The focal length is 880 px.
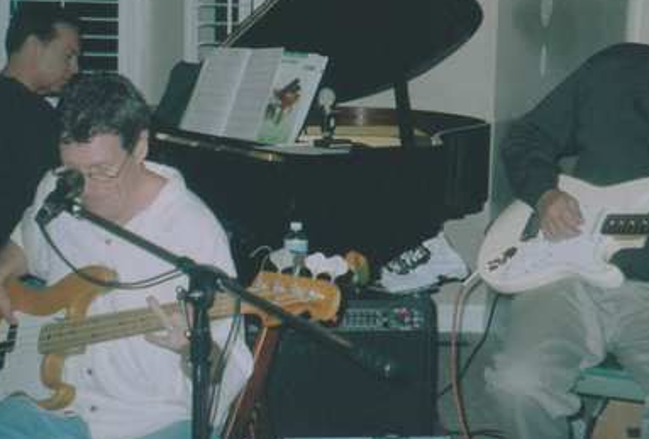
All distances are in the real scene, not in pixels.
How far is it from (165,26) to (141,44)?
0.24 m

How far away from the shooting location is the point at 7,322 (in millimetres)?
2113

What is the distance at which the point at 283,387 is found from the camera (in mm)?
2702

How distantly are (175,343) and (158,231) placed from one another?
314 mm

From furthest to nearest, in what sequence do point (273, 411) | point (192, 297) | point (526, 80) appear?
point (526, 80) > point (273, 411) > point (192, 297)

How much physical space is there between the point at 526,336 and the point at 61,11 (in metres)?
2.08

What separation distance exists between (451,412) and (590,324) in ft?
4.44

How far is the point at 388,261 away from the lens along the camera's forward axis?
3.09 meters

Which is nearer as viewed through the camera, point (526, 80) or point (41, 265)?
point (41, 265)

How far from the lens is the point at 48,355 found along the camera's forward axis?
6.67 feet

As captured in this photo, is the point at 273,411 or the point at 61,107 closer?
the point at 61,107

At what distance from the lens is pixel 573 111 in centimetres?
267

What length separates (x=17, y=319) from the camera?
2.10 meters

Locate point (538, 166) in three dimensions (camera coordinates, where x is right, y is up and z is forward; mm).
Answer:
(625, 155, 2584)

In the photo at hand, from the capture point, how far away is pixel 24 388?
2.09 metres

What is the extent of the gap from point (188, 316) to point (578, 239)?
118 cm

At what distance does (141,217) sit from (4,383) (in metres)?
0.52

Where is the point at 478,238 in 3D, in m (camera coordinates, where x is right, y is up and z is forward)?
(0.87, -0.10, 4.99)

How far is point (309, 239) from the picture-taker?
2974 millimetres

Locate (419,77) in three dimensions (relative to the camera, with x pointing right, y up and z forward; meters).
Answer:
(0.52, 0.78, 4.81)

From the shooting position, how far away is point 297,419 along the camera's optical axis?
2.72 m

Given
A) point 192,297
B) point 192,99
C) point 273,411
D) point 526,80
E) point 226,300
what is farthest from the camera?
point 526,80
